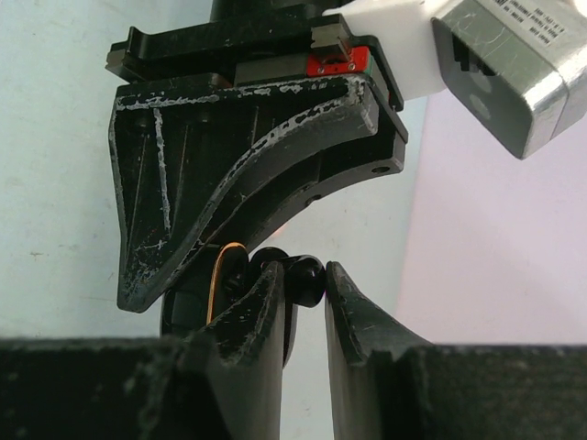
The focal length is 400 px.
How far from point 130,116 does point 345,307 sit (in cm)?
10.7

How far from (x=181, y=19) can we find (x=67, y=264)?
0.744ft

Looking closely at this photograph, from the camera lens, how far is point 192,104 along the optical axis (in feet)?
0.438

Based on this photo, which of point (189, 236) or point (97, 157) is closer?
point (189, 236)

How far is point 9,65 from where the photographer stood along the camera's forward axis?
0.257m

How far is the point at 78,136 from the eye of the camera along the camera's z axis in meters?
0.293

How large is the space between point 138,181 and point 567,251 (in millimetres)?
696

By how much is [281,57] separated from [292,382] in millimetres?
487

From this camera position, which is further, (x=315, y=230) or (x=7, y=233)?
(x=315, y=230)

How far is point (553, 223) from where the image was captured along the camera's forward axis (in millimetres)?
646

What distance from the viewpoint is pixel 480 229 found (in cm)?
71.5

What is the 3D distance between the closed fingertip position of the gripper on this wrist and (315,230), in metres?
0.390

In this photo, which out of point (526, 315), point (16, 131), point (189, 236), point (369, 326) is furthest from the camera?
point (526, 315)

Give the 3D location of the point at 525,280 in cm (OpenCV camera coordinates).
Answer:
(39.4, 10.2, 65.5)

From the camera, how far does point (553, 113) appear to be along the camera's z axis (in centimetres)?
9.9

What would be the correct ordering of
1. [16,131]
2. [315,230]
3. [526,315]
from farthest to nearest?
1. [526,315]
2. [315,230]
3. [16,131]

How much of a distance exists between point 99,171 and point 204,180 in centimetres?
20.7

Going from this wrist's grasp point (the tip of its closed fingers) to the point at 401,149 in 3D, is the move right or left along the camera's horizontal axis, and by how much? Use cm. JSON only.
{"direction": "right", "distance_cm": 3.9}

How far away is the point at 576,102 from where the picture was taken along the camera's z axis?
10.0 cm

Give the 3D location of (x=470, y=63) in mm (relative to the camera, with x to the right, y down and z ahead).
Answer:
(49, -43, 106)

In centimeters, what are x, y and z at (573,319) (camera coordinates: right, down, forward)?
(44.2, 15.7, 60.3)

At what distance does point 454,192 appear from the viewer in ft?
2.480

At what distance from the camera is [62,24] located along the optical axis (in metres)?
0.278

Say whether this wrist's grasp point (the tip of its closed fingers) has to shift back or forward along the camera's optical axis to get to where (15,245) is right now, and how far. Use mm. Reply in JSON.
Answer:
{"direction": "forward", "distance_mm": 120}

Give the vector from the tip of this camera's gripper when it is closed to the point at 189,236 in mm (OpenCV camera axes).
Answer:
(-41, -12, -9)

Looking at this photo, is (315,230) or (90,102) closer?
(90,102)

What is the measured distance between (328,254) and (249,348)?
1.649 ft
